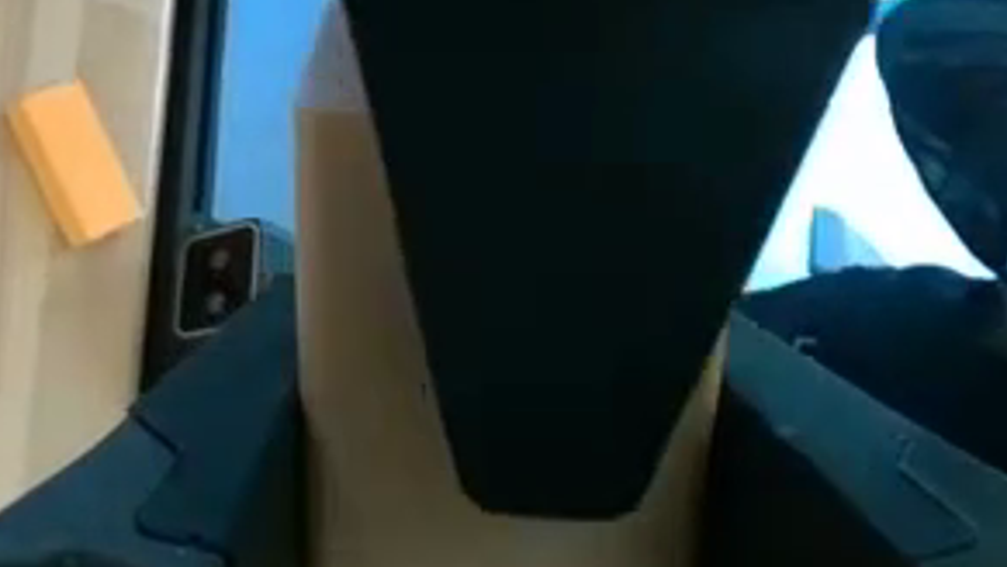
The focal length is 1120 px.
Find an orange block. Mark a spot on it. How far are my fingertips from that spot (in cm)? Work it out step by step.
Where the fingertips would meet: pixel (484, 330), depth ≈ 11.0 cm
Orange block: pixel (60, 133), depth ≈ 45.0 cm
Ahead = object depth − fingertip depth = 45.0 − 11.0 = 34.0 cm
Right of the fingertips ≈ -13.9 cm
Down from the fingertips ≈ -2.0 cm
Distance = √(ahead² + right² + down²) = √(34.0² + (-13.9)² + (-2.0)²) = 36.8 cm
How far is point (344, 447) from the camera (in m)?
0.080
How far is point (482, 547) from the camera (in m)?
0.083
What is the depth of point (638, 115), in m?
0.062
